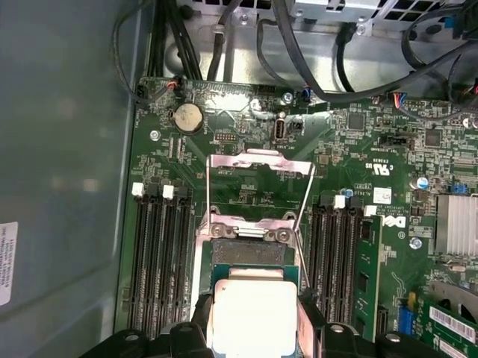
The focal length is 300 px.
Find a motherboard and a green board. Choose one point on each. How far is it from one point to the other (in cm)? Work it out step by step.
Motherboard: pixel (359, 177), depth ≈ 21.6 cm
Green board: pixel (340, 137), depth ≈ 21.7 cm
Gap across the image ≈ 3.2 cm
Depth gap = 21.7 − 21.6 = 0.1 cm
Distance = √(gap across the image² + depth gap²) = √(3.2² + 0.1²) = 3.2 cm
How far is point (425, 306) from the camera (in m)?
0.189
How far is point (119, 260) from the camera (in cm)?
21.0
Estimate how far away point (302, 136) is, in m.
0.217
